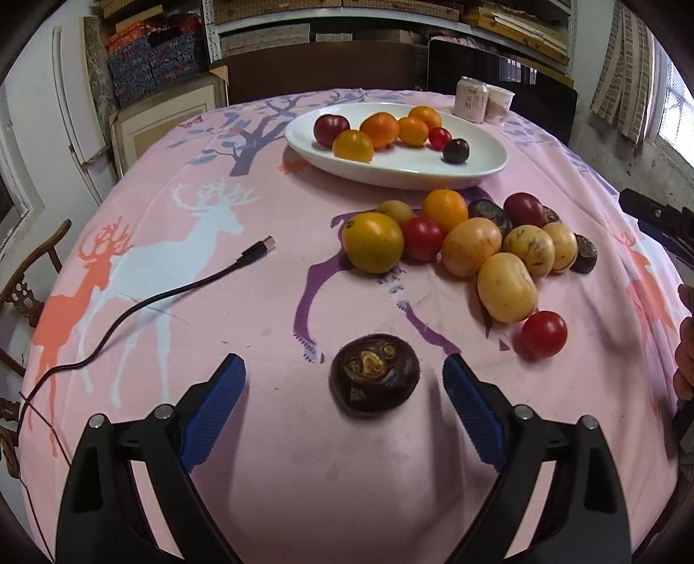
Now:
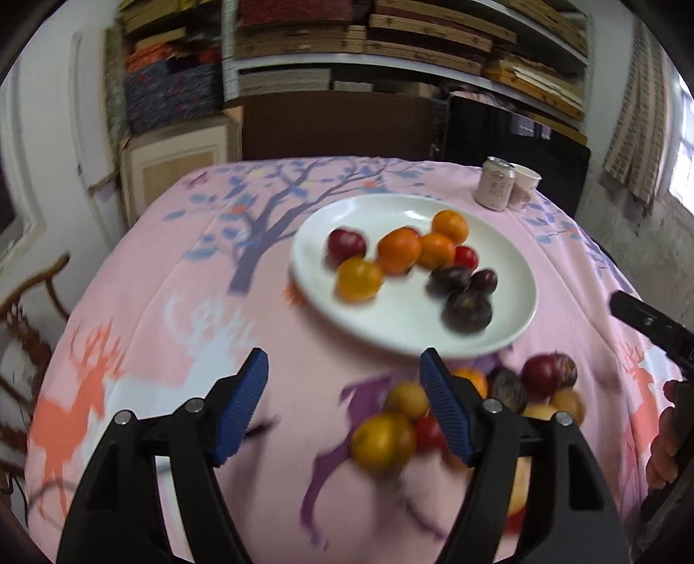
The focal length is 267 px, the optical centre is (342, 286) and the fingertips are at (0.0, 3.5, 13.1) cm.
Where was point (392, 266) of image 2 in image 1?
[375, 142]
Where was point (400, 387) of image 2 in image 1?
[388, 201]
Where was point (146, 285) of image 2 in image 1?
[154, 186]
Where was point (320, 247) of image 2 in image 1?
[310, 135]
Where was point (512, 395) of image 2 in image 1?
[494, 216]
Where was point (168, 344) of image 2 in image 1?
[174, 213]
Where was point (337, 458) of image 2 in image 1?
[331, 267]
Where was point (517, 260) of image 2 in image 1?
[489, 140]
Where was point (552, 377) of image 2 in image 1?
[533, 210]
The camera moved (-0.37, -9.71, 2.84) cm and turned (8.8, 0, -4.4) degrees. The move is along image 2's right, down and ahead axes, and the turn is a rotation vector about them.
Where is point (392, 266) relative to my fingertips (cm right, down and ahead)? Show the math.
In image 1: (375, 142)
Lens distortion: too large to triangulate
Depth by eye: about 24.8 cm
Right of the camera = (x - centre x) * depth / focal length = (392 - 342) * 24.8 / 267 = 4.6 cm
Down from the camera = (y - centre y) * depth / focal length = (266 - 286) * 24.8 / 267 = -1.9 cm
From the fingertips = (right, down, depth) - fingertips = (4.6, -1.9, 24.8) - (0.0, 3.5, 13.1) = (4.6, -5.4, 11.7) cm
Between the fingers? no
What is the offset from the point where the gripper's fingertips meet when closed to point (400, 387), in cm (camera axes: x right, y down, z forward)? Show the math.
In image 1: (388, 201)
Lens distortion: too large to triangulate
Depth by eye: about 16.6 cm
Right of the camera: about 3.9 cm
Down from the camera: about 6.8 cm
From the fingertips = (right, down, depth) - fingertips = (3.9, 6.8, 16.6) - (0.0, 3.5, 13.1) = (3.9, 3.3, 3.5) cm
Between the fingers? no
